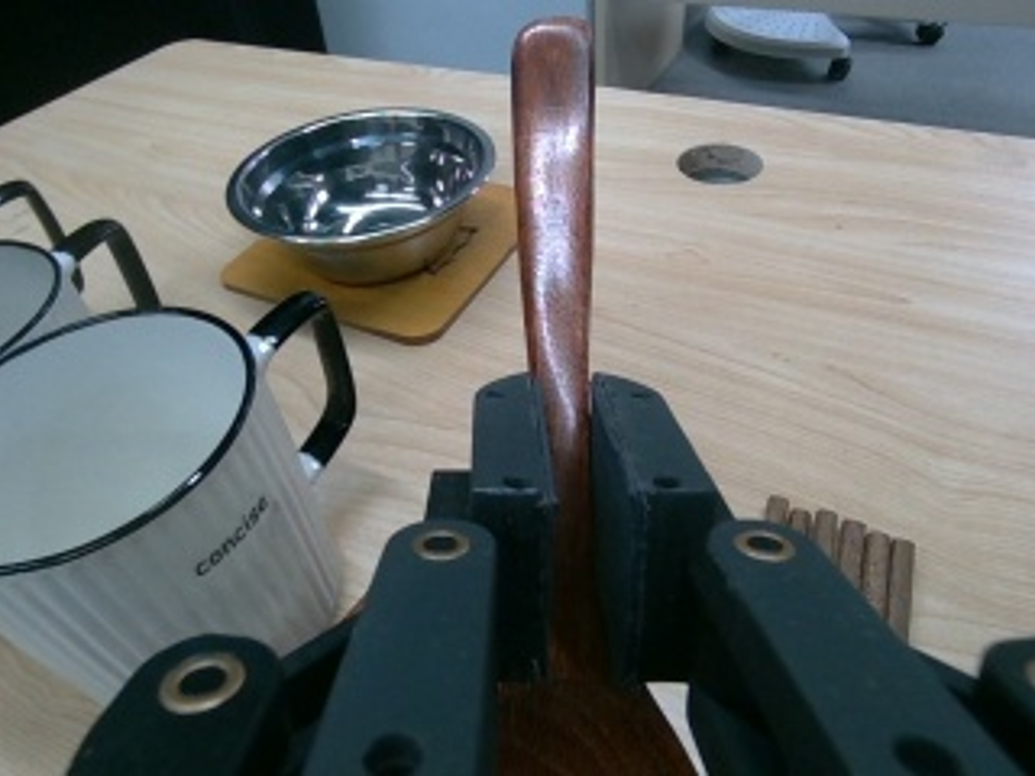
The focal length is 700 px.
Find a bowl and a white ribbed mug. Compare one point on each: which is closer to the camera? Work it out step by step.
Bowl: at (354, 189), depth: about 39.0 cm
White ribbed mug: at (98, 499), depth: about 20.9 cm
Compare the depths: 20.9 < 39.0
Closer: white ribbed mug
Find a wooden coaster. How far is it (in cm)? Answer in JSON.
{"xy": [405, 312], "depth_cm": 34.0}
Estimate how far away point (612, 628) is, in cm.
8.1
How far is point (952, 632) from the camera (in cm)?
21.3
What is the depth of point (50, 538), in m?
0.198
